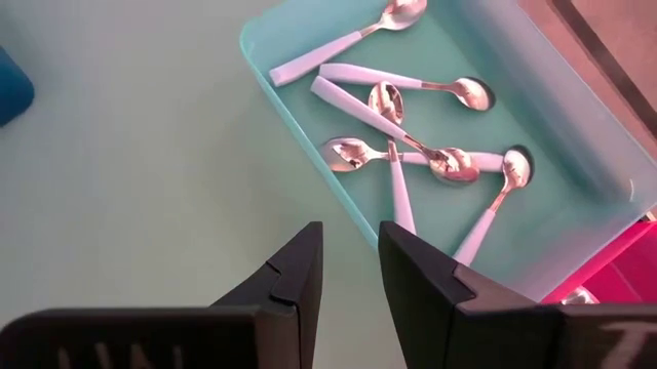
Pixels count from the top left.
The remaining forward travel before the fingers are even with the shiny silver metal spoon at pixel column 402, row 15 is 23 centimetres.
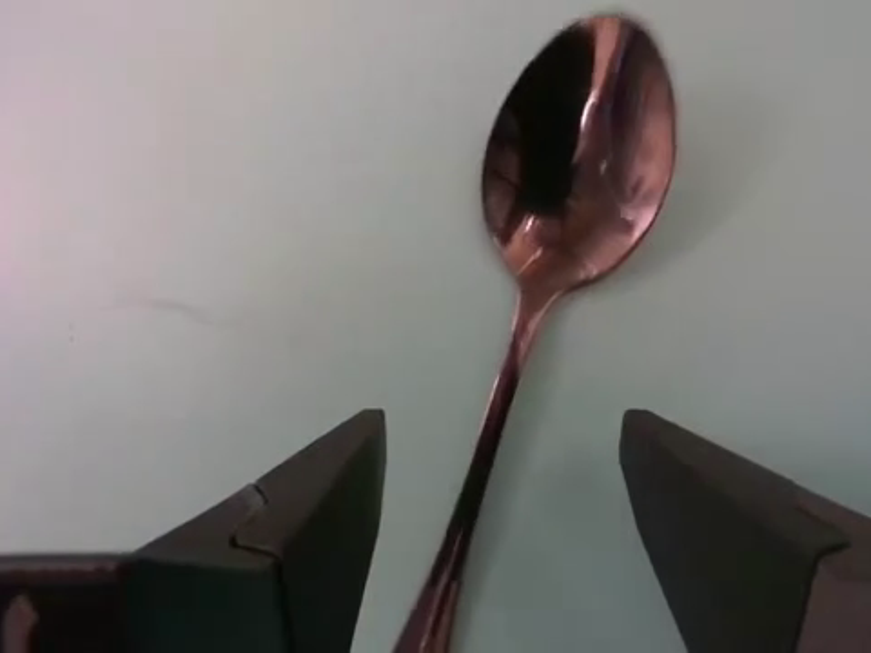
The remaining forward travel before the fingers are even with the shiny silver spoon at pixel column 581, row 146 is 3 centimetres.
